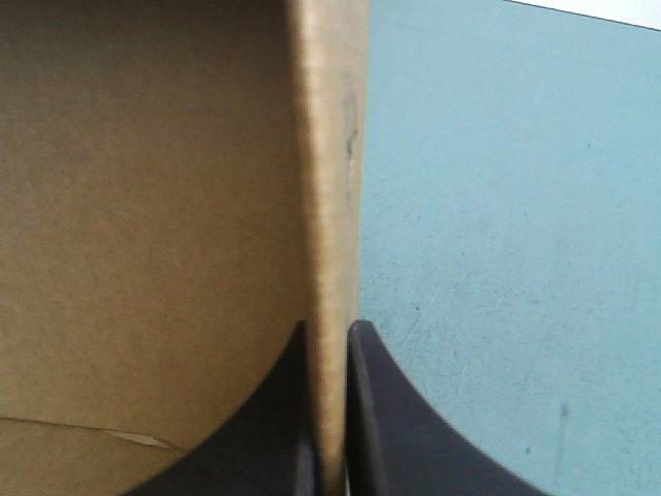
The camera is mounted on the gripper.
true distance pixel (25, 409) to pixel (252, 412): 167 mm
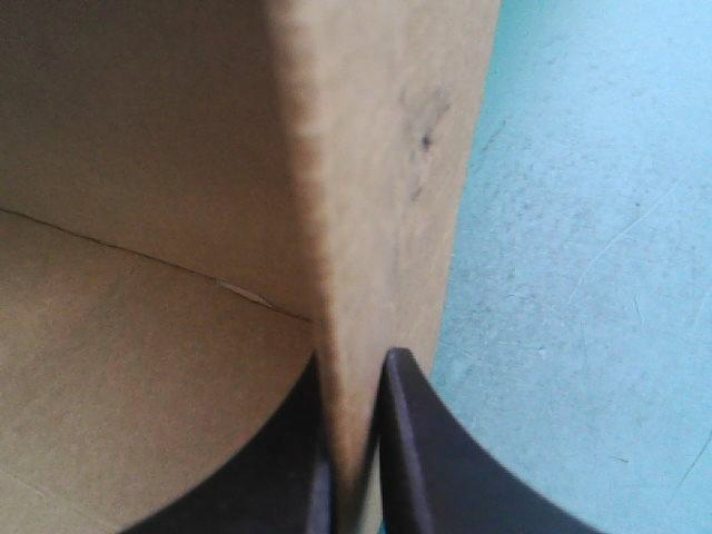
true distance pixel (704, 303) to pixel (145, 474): 246 mm
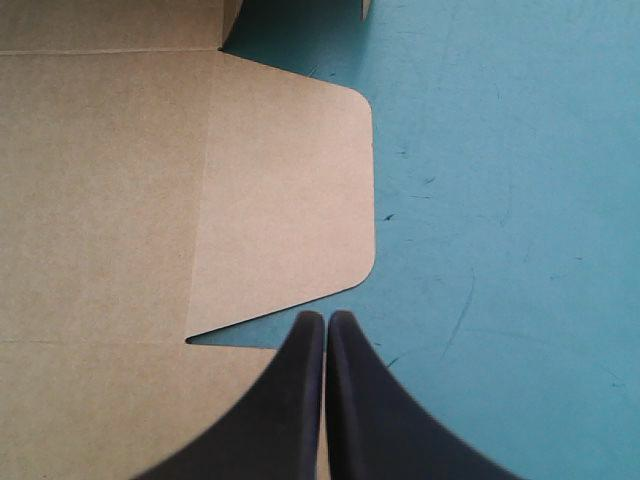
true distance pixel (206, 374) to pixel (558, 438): 168 mm
